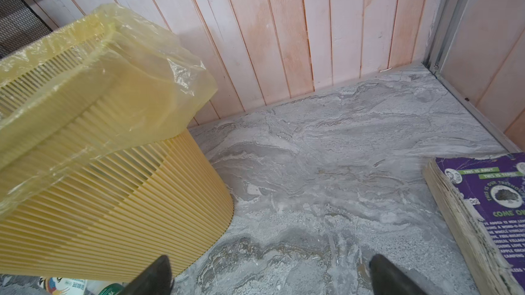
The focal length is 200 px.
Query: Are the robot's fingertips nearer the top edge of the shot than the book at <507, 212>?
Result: No.
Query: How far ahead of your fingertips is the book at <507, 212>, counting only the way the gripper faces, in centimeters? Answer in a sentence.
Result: The axial distance from the jaws to the book at <507, 212> is 12.7 cm.
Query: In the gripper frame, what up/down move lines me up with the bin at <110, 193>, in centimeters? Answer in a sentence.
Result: The up/down move of the end effector in its own frame that lines it up with the bin at <110, 193> is 3.3 cm down.
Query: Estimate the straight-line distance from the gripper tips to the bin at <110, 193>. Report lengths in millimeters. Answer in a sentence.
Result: Measured from the fingertips, the bin at <110, 193> is 177 mm away.
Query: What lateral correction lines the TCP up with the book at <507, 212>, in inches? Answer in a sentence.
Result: The lateral move that lines the hand up with the book at <507, 212> is 11.7 in right.
